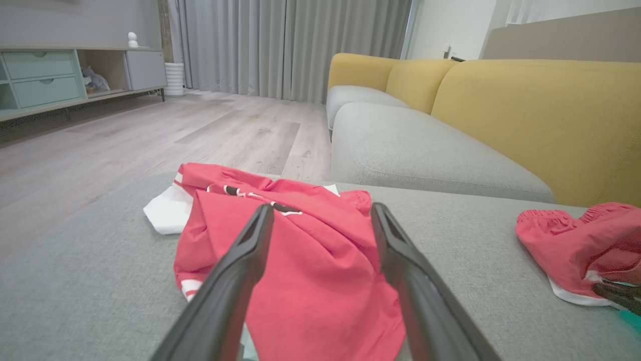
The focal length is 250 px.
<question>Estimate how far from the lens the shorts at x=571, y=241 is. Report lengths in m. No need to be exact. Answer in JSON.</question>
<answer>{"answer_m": 0.23}</answer>
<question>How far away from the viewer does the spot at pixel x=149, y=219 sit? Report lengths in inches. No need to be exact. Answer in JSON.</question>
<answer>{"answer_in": 10}</answer>
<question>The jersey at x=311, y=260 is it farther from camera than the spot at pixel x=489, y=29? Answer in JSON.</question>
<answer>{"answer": false}</answer>
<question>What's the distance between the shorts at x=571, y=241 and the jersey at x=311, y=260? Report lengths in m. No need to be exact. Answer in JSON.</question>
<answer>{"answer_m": 0.25}</answer>
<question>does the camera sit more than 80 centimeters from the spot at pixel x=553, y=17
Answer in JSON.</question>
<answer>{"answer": true}</answer>
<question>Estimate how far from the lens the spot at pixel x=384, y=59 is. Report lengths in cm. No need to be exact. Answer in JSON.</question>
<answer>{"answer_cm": 257}</answer>
